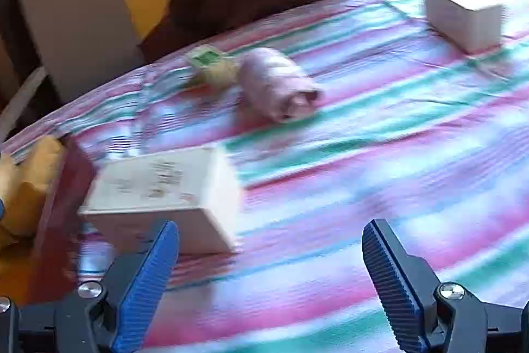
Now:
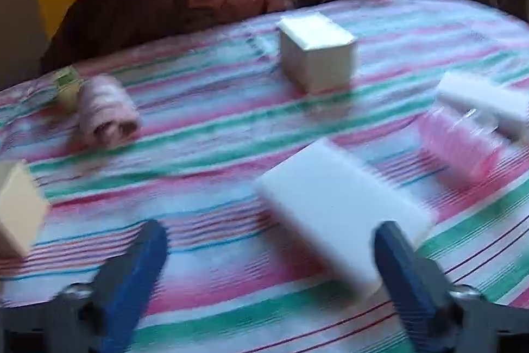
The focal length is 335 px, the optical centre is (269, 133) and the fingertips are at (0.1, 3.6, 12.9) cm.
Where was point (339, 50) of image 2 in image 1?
[494, 10]
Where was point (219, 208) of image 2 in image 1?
[443, 169]
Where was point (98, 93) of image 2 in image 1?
[269, 65]
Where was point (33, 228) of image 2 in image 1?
[233, 217]
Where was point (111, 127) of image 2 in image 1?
[297, 97]
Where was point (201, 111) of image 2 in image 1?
[376, 76]
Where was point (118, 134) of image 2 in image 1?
[304, 105]
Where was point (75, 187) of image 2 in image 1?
[269, 166]
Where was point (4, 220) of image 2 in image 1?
[217, 214]
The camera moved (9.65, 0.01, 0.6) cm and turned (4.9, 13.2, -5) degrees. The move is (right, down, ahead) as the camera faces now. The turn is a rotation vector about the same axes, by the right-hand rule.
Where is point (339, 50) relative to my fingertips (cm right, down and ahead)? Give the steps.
In image 1: (494, 10)
Lens distortion: too large to triangulate
Estimated depth ≈ 30.6 cm
Right of the camera ≈ 6.6 cm
Down from the camera ≈ -7.9 cm
From the fingertips = (right, down, depth) - fingertips = (6.6, -7.9, 30.6) - (0.1, 3.6, 12.9) = (6.5, -11.5, 17.7) cm
Is that point where the fingertips would close? no
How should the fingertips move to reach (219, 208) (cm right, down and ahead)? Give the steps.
In image 1: (443, 169)
Lens distortion: too large to triangulate
Estimated depth ≈ 21.4 cm
Right of the camera = (x - centre x) · depth / focal length = (219 - 269) · 21.4 / 335 = -3.2 cm
Down from the camera = (y - centre y) · depth / focal length = (208 - 133) · 21.4 / 335 = 4.8 cm
From the fingertips = (right, down, depth) - fingertips = (-3.2, 4.8, 21.4) - (0.1, 3.6, 12.9) = (-3.3, 1.2, 8.5) cm
Is that point where the fingertips would close? no
